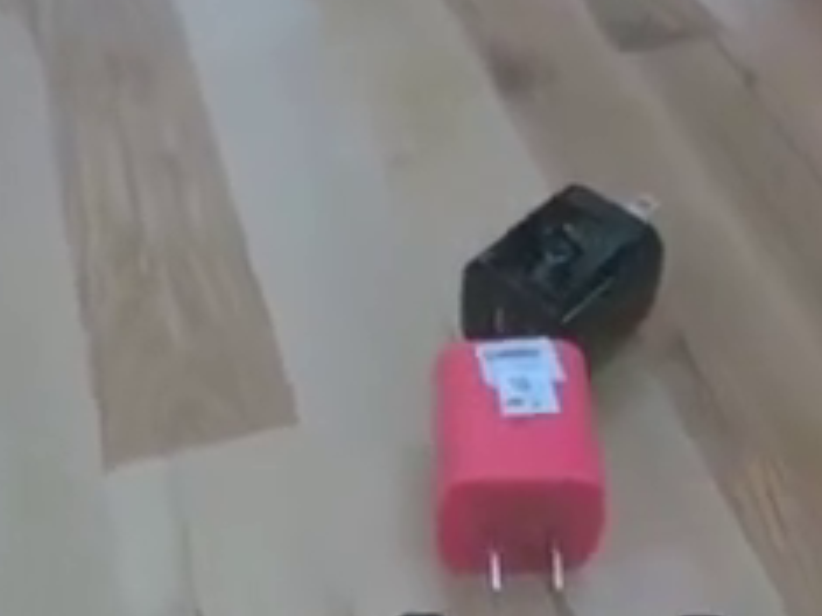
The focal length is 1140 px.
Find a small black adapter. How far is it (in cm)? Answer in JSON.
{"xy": [561, 260], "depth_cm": 26.1}
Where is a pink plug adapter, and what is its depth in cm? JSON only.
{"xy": [515, 453], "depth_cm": 22.5}
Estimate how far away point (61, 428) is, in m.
0.272
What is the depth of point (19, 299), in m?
0.298
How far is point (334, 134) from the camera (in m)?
0.338
